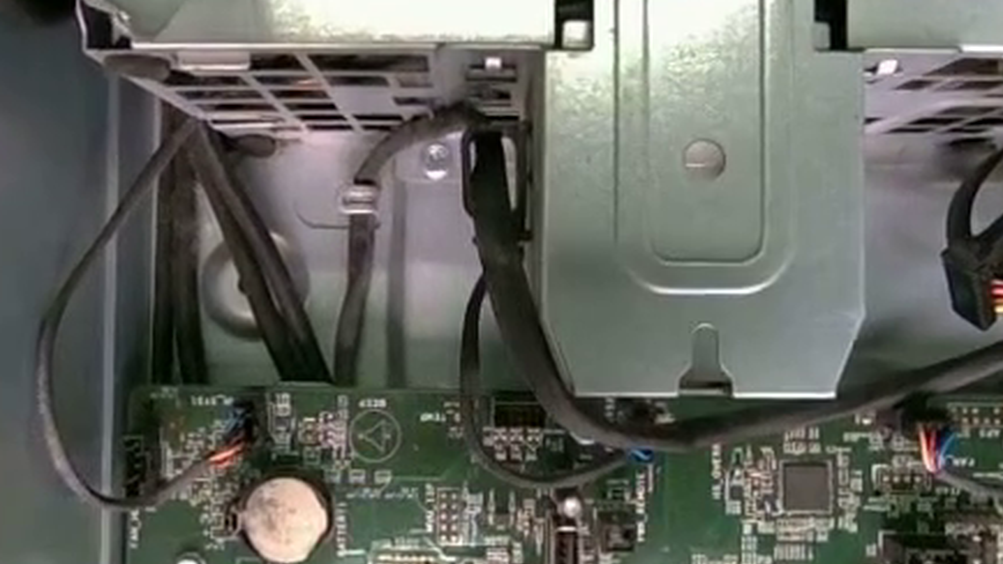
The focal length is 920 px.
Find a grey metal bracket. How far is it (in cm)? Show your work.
Pixel: (694, 137)
Edge pixels: (535, 120), (860, 120)
Size in pixels = 860 - 535 = 325 px
Actual size: about 4.9 cm
Distance from the camera = focal length * actual size / size in pixels = 920 * 4.9 / 325 = 13.9 cm
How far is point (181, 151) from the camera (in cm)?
23.4
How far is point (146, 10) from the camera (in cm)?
9.7
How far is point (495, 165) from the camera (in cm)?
15.7
